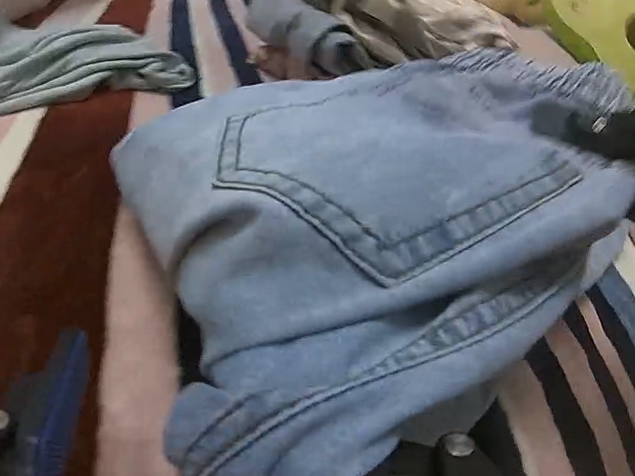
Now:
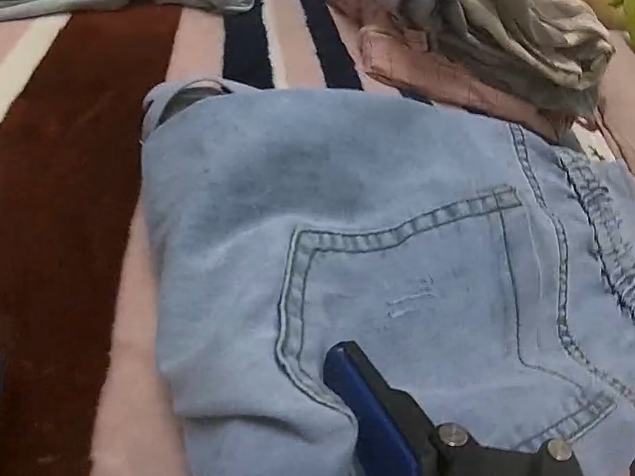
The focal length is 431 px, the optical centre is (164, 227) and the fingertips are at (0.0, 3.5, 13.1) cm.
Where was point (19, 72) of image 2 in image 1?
[14, 153]
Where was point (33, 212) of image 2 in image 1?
[42, 245]
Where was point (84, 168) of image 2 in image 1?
[76, 212]
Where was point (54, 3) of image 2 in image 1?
[32, 99]
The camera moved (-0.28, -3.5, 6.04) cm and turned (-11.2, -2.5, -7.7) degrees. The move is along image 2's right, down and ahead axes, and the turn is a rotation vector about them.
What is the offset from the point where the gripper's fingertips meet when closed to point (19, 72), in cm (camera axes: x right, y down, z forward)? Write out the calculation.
In image 1: (14, 153)
Lens distortion: too large to triangulate
Estimated depth ≈ 22.0 cm
Right of the camera ≈ -8.1 cm
Down from the camera ≈ -8.7 cm
From the fingertips = (right, down, depth) − fingertips = (-8.1, -8.7, 22.0) − (0.0, 3.5, 13.1) = (-8.1, -12.2, 8.9) cm
Would closing now pinch that exact spot? no
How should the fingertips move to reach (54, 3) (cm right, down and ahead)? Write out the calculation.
In image 1: (32, 99)
Lens distortion: too large to triangulate
Estimated depth ≈ 26.0 cm
Right of the camera ≈ -7.6 cm
Down from the camera ≈ -15.4 cm
From the fingertips = (right, down, depth) − fingertips = (-7.6, -15.4, 26.0) − (0.0, 3.5, 13.1) = (-7.6, -18.9, 12.9) cm
Would closing now pinch that exact spot? no
